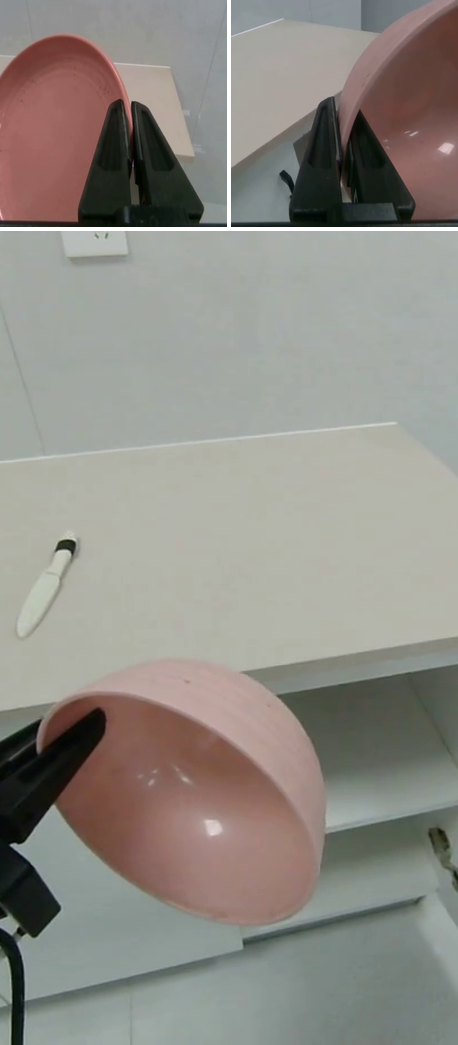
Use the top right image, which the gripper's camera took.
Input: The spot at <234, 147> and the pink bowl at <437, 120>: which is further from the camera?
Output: the spot at <234, 147>
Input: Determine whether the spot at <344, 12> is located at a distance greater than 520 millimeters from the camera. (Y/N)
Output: Y
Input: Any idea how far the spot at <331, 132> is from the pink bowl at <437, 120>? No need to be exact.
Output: ~111 millimeters
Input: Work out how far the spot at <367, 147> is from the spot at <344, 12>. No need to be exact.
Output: ~1278 millimeters
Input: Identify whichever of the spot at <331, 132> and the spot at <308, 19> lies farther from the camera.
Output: the spot at <308, 19>
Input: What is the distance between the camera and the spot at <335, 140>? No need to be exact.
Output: ~86 millimeters
